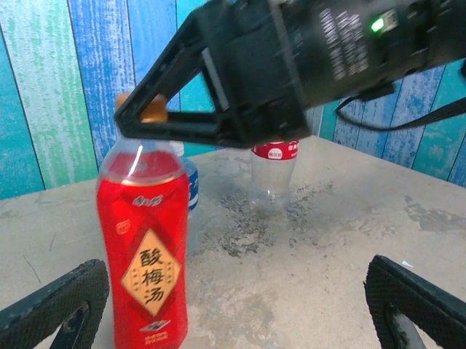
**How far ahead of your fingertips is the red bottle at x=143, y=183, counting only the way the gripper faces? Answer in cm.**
7.8 cm

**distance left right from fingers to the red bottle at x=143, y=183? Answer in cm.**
Left by 5.6 cm

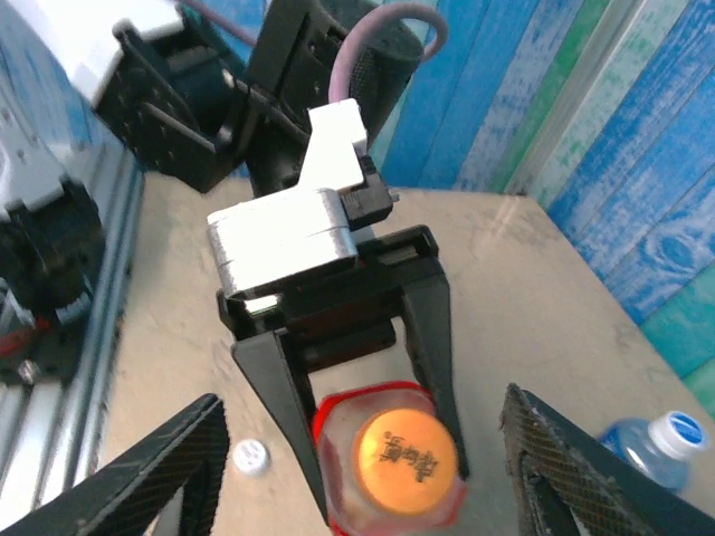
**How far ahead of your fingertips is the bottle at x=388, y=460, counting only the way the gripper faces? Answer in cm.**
1.5 cm

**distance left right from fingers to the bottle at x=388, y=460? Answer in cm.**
Right by 0.7 cm

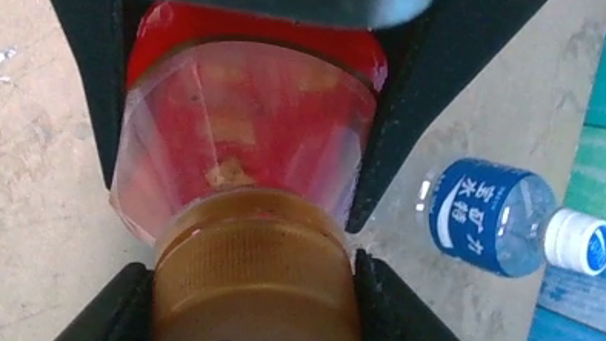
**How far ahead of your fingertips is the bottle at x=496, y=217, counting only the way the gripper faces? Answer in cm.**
19.3 cm

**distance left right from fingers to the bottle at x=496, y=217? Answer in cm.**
Right by 13.5 cm

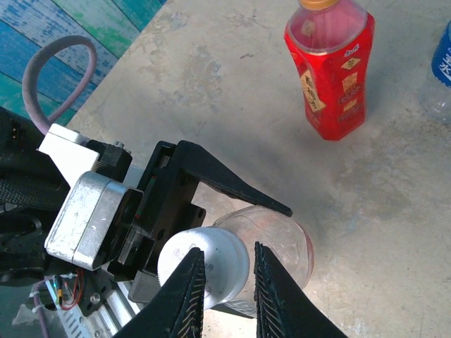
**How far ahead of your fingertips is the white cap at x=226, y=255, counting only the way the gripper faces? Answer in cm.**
0.8 cm

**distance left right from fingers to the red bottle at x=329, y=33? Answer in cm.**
Right by 7.2 cm

